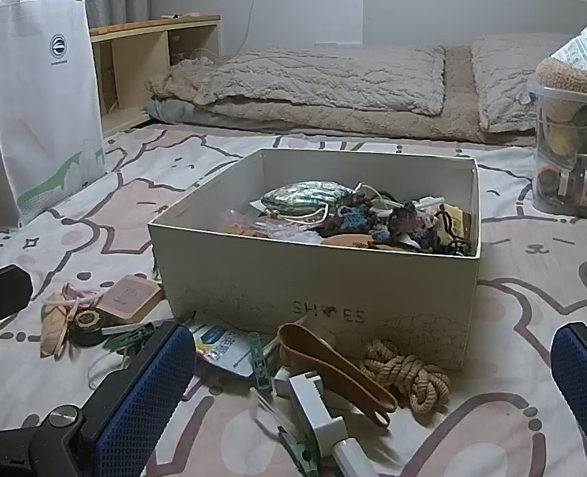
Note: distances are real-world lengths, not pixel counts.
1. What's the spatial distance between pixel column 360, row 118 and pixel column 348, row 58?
Approx. 0.250 metres
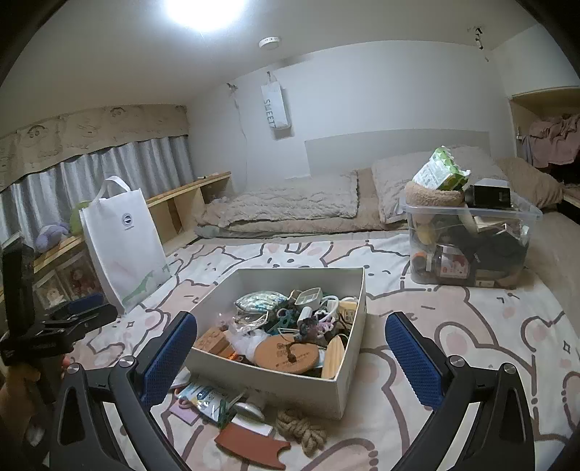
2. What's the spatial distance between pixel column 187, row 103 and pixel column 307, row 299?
Approx. 1.696 metres
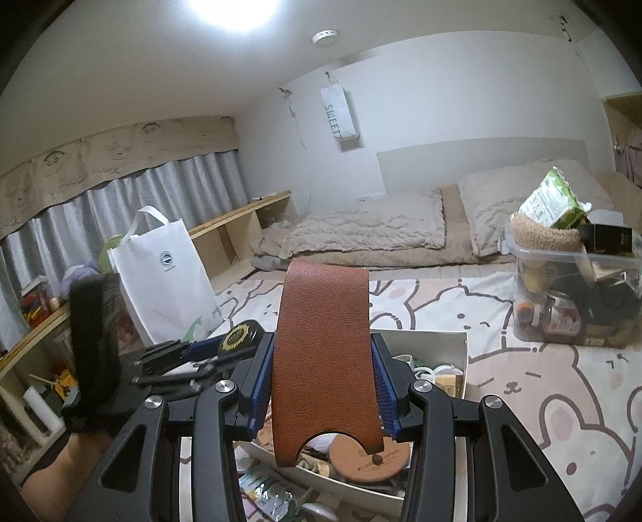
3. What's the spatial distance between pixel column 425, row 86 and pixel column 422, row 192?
Approx. 0.540 metres
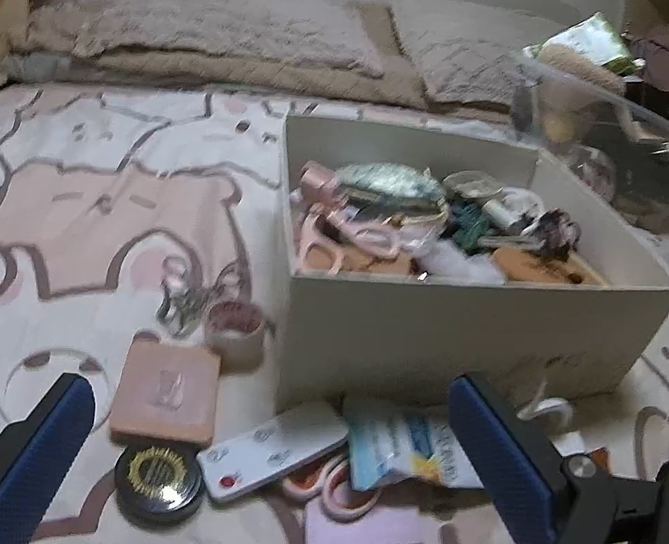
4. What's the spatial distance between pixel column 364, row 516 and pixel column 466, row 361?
Approx. 0.108 metres
